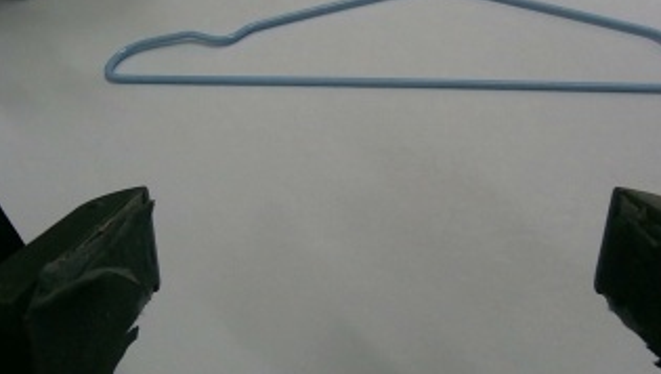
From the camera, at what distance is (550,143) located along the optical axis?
0.220m

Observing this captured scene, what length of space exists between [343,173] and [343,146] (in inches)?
0.67

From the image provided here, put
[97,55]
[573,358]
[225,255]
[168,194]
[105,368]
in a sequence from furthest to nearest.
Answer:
1. [97,55]
2. [168,194]
3. [225,255]
4. [573,358]
5. [105,368]

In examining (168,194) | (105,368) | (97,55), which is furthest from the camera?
(97,55)

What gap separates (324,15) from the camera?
29.1cm

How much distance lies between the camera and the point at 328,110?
0.786 ft

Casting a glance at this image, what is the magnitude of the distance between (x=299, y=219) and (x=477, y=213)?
0.255 ft

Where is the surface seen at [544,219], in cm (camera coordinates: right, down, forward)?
(9.2, 1.4, 19.4)

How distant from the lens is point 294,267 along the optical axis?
186 mm

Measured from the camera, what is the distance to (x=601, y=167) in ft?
0.689

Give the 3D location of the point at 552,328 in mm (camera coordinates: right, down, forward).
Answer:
(81, 52, 166)

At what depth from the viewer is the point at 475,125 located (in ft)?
0.752

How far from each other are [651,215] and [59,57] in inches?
12.09

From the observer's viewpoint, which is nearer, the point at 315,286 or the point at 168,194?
the point at 315,286

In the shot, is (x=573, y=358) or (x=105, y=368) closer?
(x=105, y=368)

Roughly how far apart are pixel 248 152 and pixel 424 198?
0.288 ft

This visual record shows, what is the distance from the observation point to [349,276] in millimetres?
183

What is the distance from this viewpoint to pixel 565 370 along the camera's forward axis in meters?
0.158

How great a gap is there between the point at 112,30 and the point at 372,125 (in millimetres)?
184

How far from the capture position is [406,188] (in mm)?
208

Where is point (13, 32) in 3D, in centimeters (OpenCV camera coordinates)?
(-20.5, -10.0, 29.2)

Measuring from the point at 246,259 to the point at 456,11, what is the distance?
0.208 m

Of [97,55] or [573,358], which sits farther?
[97,55]
